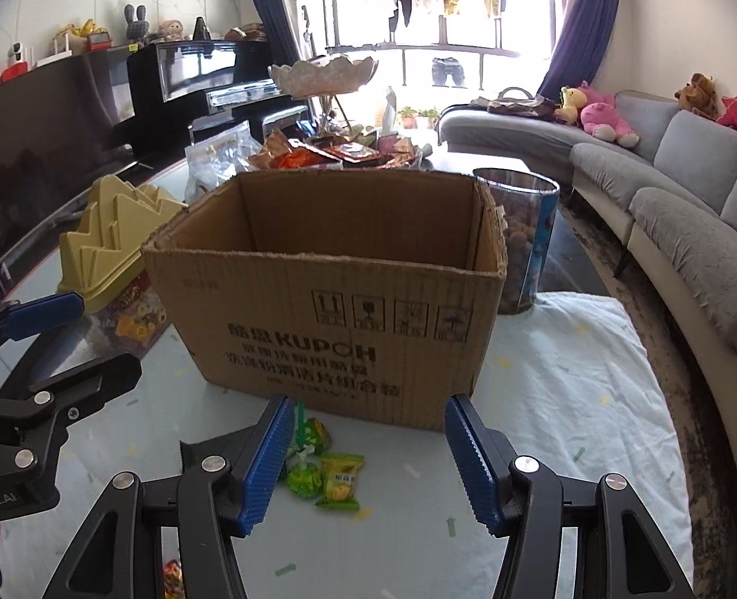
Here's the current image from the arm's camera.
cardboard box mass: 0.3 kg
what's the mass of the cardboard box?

0.3 kg

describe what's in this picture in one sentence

A gripper's black and blue fingers are in front of an open cardboard box and a few small green and yellow snack packets on a cloth-covered table in a living room.

What distance is there between the yellow-green snack packet near (342, 481) and the yellow crown-shaped lid near (111, 234)?

0.336 meters.

If I'm looking through this camera, how far away is the point at (358, 394)?

0.219 meters.

By what amount is the point at (150, 328) deeper than the yellow crown-shaped lid near (111, 234)?

0.045 meters.

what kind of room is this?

a living room

